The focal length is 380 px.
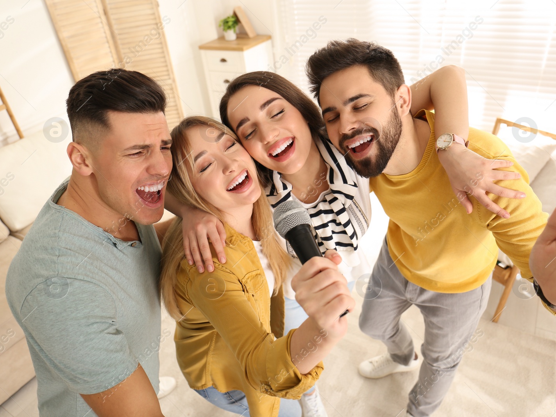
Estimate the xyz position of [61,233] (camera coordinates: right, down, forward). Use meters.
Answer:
(-0.60, 0.07, 1.06)

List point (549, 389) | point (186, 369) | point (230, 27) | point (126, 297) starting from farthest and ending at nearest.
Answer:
point (230, 27) → point (549, 389) → point (186, 369) → point (126, 297)

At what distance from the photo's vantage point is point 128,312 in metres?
1.15

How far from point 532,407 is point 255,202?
1691 mm

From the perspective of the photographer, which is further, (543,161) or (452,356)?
(543,161)

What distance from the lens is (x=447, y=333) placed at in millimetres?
1532

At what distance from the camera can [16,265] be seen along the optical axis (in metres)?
1.07

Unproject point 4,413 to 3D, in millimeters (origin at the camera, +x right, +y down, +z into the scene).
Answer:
(-1462, 1096, 2076)

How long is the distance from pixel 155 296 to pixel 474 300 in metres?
1.22

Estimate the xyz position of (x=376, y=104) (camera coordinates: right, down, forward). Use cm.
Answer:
(34, -35, 129)

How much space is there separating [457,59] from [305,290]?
335 centimetres

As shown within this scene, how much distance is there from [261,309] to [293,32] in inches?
143

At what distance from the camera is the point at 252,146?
4.34 feet

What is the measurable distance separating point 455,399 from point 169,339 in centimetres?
168

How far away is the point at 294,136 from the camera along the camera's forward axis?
1329 mm

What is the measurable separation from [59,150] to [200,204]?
2.02m

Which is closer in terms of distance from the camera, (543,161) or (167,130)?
(167,130)

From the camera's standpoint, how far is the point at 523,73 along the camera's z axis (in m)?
3.08

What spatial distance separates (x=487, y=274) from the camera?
1482 millimetres

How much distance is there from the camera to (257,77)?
1361mm

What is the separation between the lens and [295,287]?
77 cm

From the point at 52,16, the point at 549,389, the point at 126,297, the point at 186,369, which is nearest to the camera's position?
the point at 126,297

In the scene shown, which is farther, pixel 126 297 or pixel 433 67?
pixel 433 67
